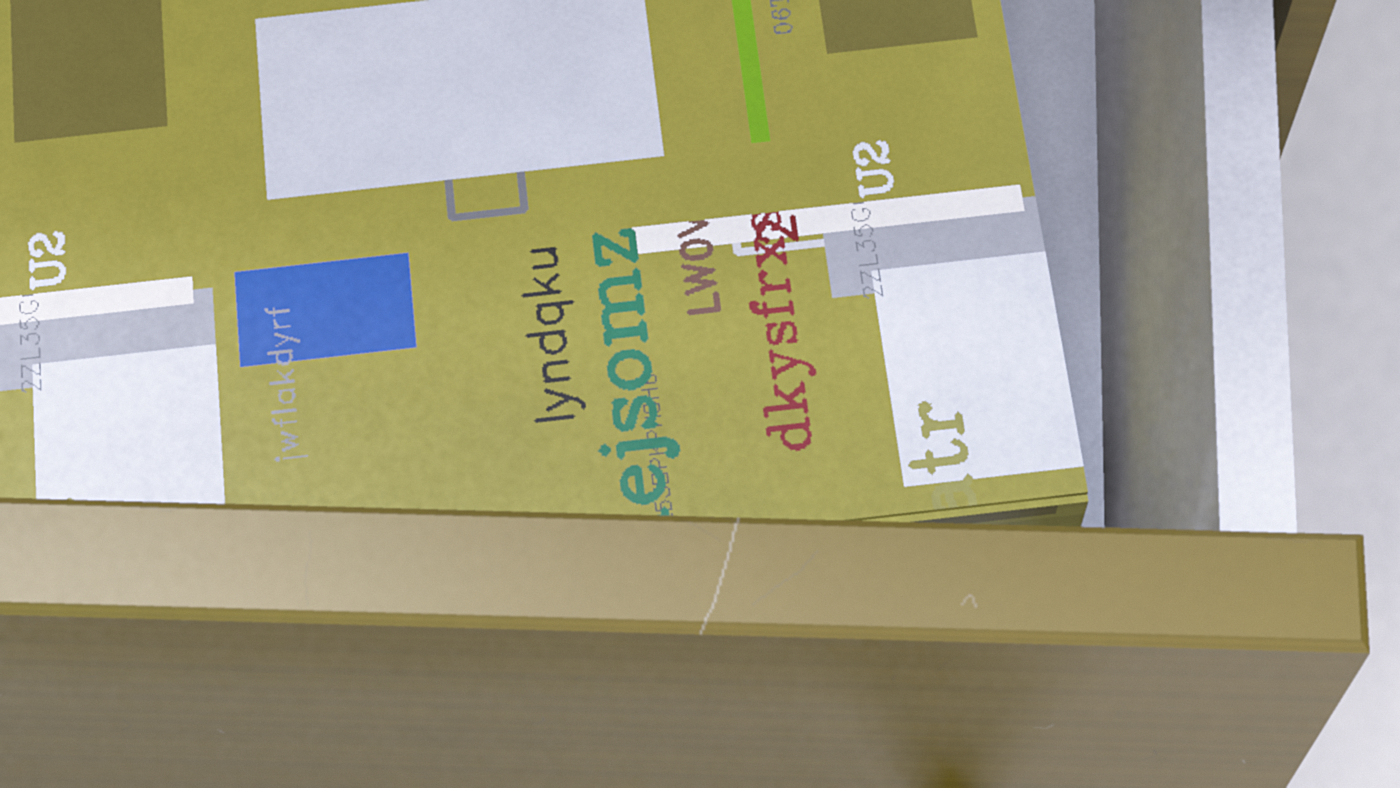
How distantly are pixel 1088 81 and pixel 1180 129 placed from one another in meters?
0.101

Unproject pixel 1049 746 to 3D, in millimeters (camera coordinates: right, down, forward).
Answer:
(37, 37, 315)

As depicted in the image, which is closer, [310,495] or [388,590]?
[388,590]

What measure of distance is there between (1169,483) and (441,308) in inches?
4.52

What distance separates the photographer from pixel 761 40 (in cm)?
43.5

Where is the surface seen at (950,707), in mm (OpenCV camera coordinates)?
(25, 32, 303)

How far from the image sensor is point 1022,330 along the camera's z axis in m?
0.416

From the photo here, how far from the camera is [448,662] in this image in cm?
29.5

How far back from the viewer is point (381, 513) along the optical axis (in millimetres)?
288

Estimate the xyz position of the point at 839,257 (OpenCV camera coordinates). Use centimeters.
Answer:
(2.0, -1.9, 42.1)

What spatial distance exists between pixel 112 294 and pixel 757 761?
5.59 inches

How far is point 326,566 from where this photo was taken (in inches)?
11.27

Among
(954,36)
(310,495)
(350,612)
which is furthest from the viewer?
(954,36)

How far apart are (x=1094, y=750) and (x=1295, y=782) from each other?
111 millimetres

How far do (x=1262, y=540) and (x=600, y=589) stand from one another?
6.4 centimetres

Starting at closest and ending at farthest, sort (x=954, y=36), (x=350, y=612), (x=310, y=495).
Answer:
(x=350, y=612) < (x=310, y=495) < (x=954, y=36)

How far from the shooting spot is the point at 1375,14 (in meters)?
0.465

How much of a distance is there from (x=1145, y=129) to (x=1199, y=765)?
10.1 centimetres

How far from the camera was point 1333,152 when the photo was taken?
456 mm

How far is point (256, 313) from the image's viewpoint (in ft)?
1.375

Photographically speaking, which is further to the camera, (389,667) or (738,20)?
(738,20)

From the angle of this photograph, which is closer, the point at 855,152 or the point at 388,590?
the point at 388,590

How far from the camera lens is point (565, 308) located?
1.373 feet
